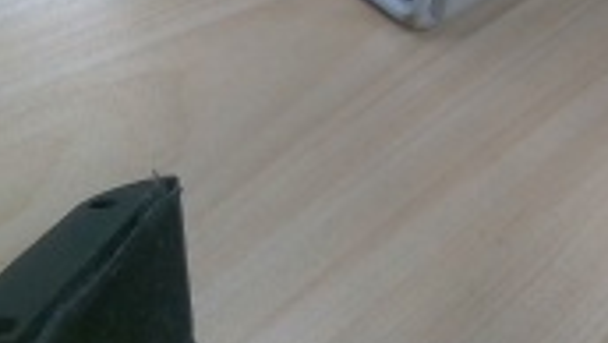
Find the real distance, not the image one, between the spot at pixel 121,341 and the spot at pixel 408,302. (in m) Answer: 0.075
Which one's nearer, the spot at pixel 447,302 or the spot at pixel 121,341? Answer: spot at pixel 121,341
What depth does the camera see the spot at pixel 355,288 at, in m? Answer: 0.147
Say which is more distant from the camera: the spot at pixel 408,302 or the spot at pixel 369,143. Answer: spot at pixel 369,143
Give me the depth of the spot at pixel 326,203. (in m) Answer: 0.159
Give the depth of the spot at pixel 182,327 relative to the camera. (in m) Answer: 0.098
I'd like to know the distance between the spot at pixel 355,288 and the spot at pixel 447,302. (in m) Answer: 0.018
